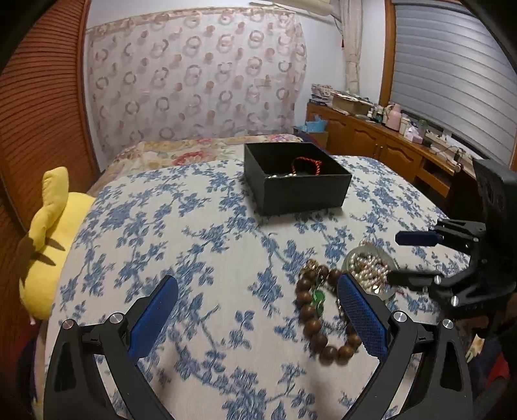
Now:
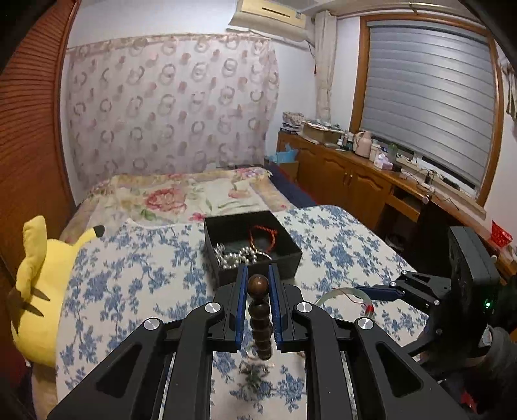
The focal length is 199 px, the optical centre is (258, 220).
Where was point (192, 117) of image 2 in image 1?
[219, 87]
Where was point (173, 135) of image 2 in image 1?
[200, 104]
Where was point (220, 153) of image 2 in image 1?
[249, 122]
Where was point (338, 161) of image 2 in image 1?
[368, 131]
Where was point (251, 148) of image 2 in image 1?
[280, 117]
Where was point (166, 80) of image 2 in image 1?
[192, 52]
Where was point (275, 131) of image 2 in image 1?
[304, 102]
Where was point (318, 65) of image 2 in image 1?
[345, 39]
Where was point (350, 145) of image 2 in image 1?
[379, 118]
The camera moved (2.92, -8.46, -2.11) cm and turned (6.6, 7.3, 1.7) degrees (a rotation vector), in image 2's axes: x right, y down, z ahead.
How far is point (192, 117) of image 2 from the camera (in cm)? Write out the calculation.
Same point in image 1: (219, 87)
Lens distortion: too large to triangulate
Depth ≈ 175.2 cm
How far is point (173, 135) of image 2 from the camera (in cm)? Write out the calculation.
Same point in image 1: (200, 104)
Lens distortion: too large to triangulate
Depth ≈ 176.0 cm
